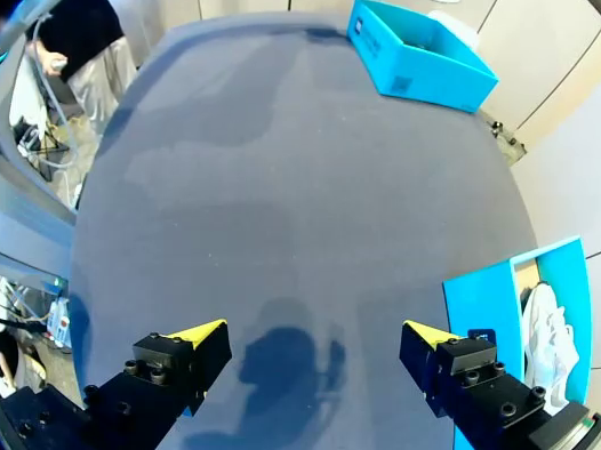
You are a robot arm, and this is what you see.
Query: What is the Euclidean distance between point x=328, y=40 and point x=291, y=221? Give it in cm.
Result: 58.4 cm
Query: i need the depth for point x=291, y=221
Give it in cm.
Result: 33.8 cm
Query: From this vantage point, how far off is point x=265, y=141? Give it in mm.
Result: 388 mm
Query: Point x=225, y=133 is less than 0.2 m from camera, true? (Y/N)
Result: N
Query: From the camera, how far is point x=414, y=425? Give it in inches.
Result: 9.2 in
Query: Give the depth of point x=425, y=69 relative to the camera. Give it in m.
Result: 0.376 m
